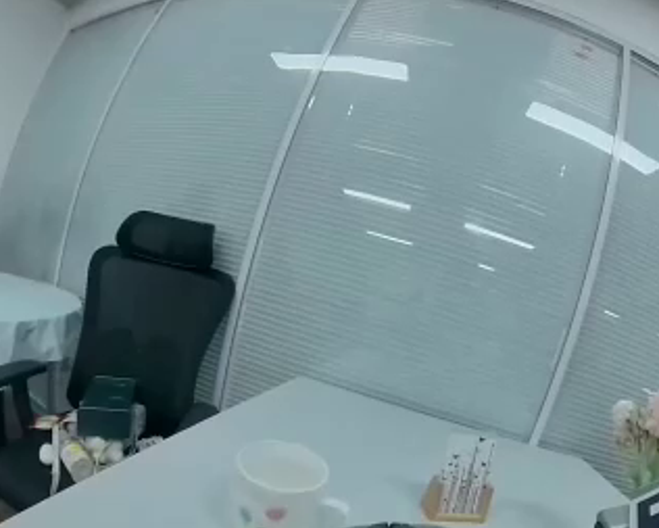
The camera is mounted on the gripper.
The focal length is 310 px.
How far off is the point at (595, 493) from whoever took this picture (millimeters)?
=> 461mm from the camera.
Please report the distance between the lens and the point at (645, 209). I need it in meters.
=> About 0.818m from the camera.
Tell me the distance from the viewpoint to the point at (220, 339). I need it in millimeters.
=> 1116mm or so.
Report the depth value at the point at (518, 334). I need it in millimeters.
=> Looks like 853mm.
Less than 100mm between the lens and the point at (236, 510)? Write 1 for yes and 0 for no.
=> 0
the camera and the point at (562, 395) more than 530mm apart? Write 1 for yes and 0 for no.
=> 1
